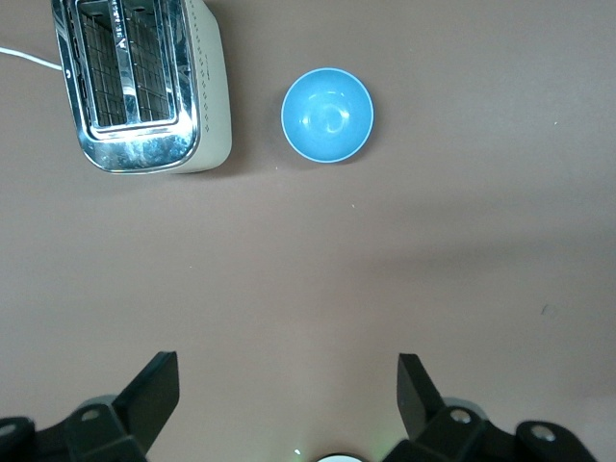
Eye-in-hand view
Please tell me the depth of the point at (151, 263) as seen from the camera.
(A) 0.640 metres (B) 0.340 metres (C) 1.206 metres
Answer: (A) 0.640 metres
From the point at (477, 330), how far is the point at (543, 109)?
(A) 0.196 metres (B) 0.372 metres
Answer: (B) 0.372 metres
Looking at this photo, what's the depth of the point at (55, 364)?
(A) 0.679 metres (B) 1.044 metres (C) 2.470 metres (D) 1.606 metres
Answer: (A) 0.679 metres
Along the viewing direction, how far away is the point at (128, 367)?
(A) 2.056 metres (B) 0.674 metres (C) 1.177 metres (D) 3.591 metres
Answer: (B) 0.674 metres
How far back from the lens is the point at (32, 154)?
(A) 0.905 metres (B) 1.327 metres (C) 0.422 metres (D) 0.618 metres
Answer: (D) 0.618 metres
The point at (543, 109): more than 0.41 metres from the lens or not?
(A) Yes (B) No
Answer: (A) Yes
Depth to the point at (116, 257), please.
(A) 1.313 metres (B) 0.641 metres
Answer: (B) 0.641 metres
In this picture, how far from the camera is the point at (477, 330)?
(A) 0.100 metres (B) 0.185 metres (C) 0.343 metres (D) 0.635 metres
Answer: (D) 0.635 metres
